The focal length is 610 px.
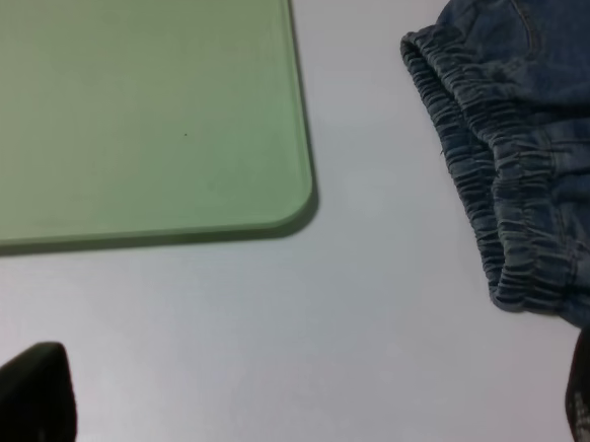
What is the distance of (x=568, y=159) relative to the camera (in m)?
0.422

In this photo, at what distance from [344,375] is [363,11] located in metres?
0.314

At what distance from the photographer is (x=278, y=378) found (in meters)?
0.355

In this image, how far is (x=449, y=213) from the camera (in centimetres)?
42.0

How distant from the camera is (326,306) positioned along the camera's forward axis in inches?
14.95

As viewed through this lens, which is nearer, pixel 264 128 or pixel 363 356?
pixel 363 356

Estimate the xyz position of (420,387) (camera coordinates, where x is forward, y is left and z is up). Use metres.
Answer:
(0.356, -0.072, -0.096)

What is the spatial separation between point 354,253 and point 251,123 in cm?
12.7

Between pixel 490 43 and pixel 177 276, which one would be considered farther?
pixel 490 43

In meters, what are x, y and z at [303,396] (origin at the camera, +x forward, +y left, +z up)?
(0.350, -0.005, -0.100)

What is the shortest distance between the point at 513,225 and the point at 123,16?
1.124ft

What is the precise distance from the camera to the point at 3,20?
1.626 ft

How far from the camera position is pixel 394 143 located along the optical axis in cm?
45.0

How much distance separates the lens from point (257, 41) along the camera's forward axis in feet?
1.624

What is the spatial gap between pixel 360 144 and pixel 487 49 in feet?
0.356

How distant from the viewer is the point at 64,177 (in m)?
0.419

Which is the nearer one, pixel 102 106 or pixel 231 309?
pixel 231 309

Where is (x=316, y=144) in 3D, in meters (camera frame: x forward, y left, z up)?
(0.446, -0.016, 0.055)

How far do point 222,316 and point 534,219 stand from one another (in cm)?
20.8

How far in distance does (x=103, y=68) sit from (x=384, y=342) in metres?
0.293

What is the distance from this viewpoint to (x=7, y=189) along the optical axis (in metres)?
0.413
